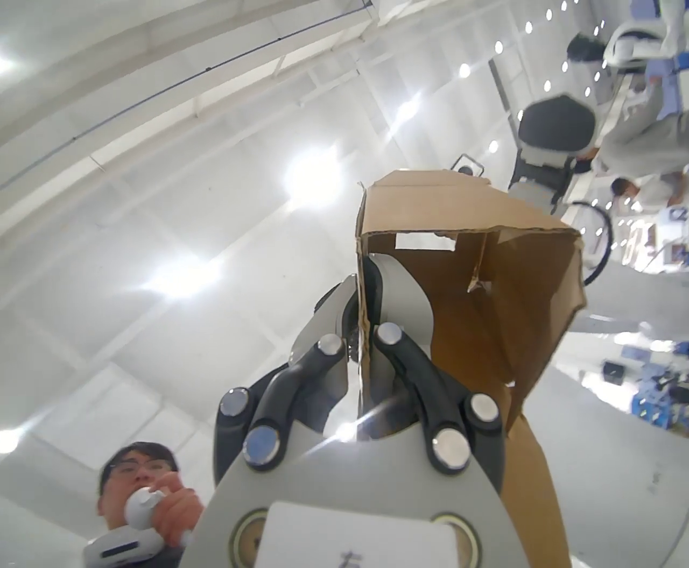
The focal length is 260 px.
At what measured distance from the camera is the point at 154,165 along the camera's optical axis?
10.770ft

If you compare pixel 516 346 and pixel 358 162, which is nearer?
pixel 516 346

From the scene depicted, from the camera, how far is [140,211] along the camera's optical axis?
3.31 meters

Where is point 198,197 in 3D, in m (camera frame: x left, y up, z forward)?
(2.230, 1.009, 3.492)

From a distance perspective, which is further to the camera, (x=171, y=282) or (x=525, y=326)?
(x=171, y=282)

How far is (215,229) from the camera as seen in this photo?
11.812 feet

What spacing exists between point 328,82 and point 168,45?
212.8 cm

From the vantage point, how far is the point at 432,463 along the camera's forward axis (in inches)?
2.12

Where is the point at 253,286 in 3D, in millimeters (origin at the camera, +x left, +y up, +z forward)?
(1544, -260, 3791)

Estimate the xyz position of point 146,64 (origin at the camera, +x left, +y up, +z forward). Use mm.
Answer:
(2563, 2456, 2783)

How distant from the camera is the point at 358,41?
387.8 centimetres

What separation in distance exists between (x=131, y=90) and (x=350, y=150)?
9.587ft

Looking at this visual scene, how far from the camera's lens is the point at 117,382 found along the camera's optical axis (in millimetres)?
3808

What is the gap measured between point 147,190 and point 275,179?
5.769ft

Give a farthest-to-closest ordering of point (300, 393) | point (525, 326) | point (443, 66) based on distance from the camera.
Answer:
point (443, 66)
point (525, 326)
point (300, 393)

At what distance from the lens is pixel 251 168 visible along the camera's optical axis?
3.64 metres

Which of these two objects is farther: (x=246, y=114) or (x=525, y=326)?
(x=246, y=114)

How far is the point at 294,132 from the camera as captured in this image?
3.76 meters

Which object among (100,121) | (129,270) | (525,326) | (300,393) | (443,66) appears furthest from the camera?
(443,66)

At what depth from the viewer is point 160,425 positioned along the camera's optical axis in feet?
13.45

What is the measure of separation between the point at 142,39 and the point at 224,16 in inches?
41.11

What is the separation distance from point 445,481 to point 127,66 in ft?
15.00

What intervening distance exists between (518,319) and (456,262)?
0.195ft
